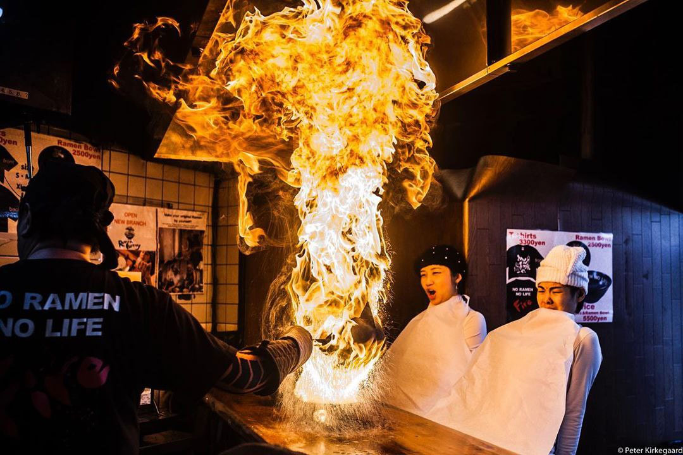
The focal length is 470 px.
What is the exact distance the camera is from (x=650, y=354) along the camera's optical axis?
5.86 meters

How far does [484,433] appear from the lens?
141 inches

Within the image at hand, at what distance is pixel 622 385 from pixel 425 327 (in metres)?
2.87

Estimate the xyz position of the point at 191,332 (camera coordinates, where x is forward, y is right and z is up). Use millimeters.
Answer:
(2021, -646, -450)

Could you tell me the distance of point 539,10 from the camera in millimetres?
2568

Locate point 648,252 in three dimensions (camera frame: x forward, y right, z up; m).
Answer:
(5.97, 3.90, -0.32)

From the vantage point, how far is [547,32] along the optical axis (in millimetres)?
2506

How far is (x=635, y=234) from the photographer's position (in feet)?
19.4

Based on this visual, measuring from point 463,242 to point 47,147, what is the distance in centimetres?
395

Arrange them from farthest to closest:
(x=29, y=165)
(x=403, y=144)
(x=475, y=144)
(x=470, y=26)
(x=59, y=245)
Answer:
(x=475, y=144)
(x=403, y=144)
(x=29, y=165)
(x=470, y=26)
(x=59, y=245)

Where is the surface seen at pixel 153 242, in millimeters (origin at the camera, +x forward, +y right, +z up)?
(4766, -1902, -151)

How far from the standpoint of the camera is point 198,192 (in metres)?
5.22

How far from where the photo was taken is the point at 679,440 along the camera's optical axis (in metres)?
5.90

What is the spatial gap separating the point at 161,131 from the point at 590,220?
485 cm

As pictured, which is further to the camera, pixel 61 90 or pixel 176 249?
pixel 176 249

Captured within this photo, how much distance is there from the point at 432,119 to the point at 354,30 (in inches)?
42.1

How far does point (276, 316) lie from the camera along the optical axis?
4.60 meters

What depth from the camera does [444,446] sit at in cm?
245

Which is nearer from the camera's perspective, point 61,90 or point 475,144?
point 61,90

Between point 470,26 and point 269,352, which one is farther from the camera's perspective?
point 470,26

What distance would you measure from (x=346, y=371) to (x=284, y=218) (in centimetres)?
209

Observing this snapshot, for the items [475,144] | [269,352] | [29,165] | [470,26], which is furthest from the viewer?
[475,144]

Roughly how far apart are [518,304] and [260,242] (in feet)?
9.42
